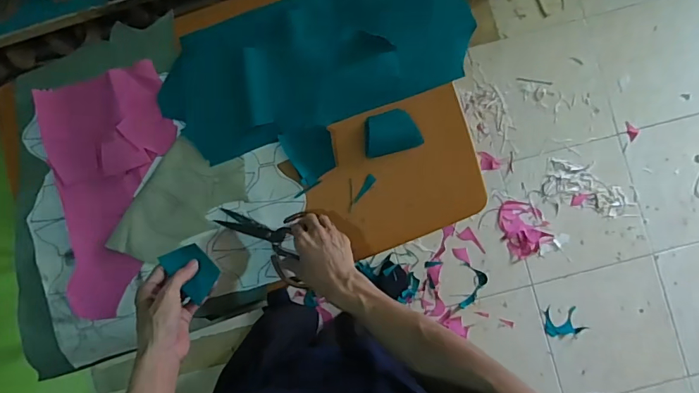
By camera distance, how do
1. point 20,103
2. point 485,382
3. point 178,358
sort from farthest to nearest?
point 20,103 > point 178,358 > point 485,382

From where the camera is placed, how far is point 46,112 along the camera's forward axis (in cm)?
70.1

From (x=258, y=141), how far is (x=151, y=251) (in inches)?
9.81

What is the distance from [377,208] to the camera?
28.56 inches

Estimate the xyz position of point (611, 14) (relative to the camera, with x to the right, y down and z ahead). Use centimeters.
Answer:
(85.6, -59.7, 155.3)

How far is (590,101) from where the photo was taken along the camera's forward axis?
1.513 meters

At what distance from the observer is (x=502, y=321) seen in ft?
4.705

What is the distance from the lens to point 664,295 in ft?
4.780

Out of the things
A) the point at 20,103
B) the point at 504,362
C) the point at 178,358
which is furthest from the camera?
the point at 504,362

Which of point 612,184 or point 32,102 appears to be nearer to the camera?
point 32,102

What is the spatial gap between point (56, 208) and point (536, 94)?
1407 millimetres

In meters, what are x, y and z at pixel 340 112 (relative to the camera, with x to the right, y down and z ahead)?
(-0.016, -0.134, 0.712)

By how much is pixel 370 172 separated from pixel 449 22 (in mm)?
285

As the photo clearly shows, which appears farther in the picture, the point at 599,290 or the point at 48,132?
the point at 599,290

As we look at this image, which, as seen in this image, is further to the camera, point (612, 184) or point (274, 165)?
point (612, 184)

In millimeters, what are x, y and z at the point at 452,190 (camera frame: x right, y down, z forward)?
(164, -9, 728)

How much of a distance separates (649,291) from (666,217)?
24.1 centimetres

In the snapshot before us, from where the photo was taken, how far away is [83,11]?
2.805 ft

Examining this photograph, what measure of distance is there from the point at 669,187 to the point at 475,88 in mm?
678

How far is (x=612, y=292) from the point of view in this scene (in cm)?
144.8

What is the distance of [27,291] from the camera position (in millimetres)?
660

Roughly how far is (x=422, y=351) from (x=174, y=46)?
619 mm

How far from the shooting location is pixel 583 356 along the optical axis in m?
1.430
